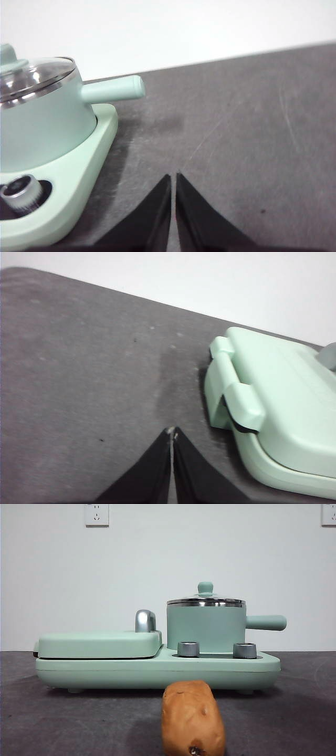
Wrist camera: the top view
**Question:** What is the distance that the fingertips are from the small knob at pixel column 9, row 57? Reply in plain English.
**Answer:** I estimate 11.0 inches.

**Question:** What's the distance between the gripper's fingertips and the side handle at pixel column 113, row 89? Reply in plain English.
**Answer:** Around 8.3 inches, I'd say.

